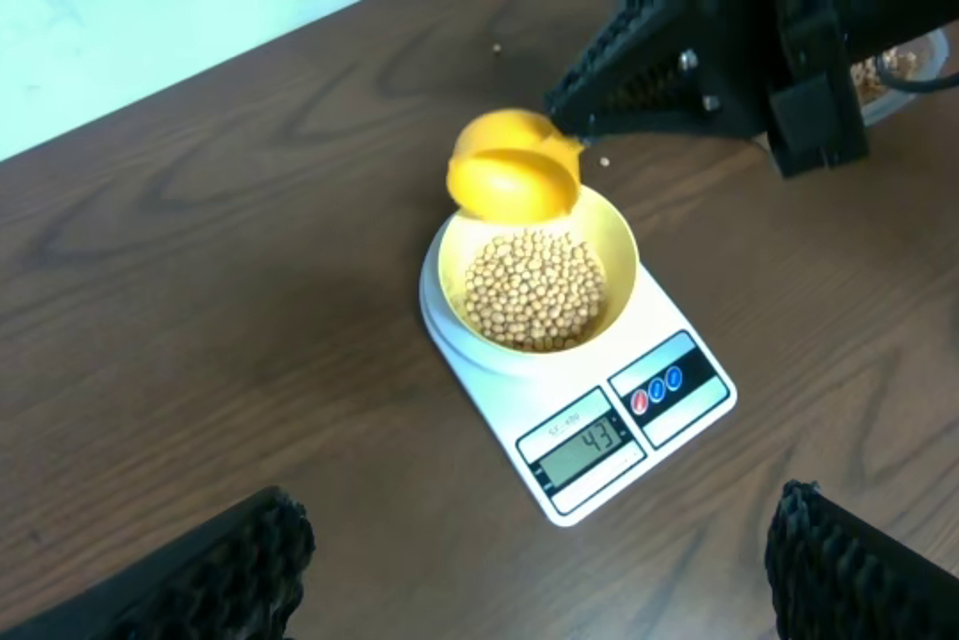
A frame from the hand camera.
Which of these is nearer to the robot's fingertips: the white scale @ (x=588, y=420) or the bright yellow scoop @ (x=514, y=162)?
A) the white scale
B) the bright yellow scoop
B)
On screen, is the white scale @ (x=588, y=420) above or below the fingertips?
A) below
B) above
B)
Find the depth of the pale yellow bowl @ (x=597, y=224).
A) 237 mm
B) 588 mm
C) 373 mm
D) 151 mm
C)
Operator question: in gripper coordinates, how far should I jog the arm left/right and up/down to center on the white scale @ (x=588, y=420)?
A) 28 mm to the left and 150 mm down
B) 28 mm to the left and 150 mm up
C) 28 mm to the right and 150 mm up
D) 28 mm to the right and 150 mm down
D)
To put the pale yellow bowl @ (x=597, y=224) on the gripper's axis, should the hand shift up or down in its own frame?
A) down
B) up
A)
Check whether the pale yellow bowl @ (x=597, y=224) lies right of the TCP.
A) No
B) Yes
B)
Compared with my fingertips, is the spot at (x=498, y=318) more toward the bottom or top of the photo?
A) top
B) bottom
A)
